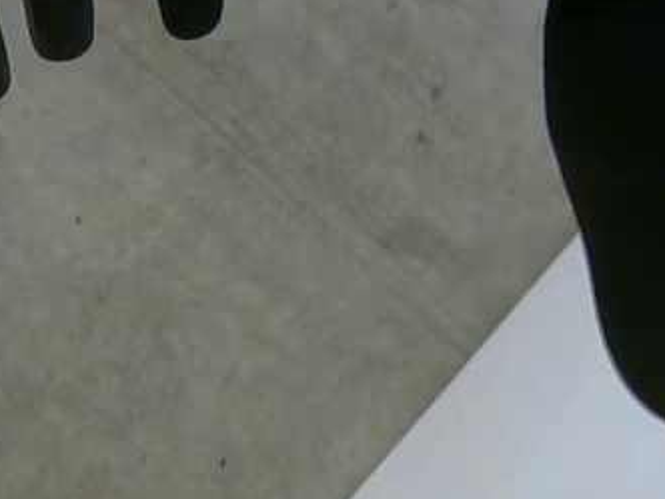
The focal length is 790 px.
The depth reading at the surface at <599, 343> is 51.0 centimeters.
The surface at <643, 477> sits 37.5 centimeters from the camera.
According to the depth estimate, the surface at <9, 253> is 59.6 centimeters from the camera.
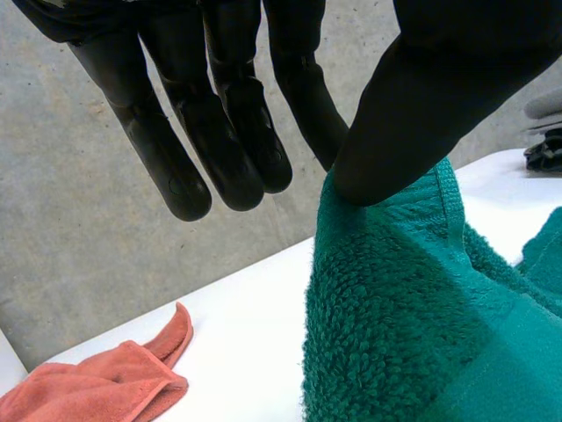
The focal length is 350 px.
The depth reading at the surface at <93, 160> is 65.6 centimeters.
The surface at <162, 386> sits 37.4 centimeters from the camera.
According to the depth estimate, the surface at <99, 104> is 64.7 centimeters from the camera.
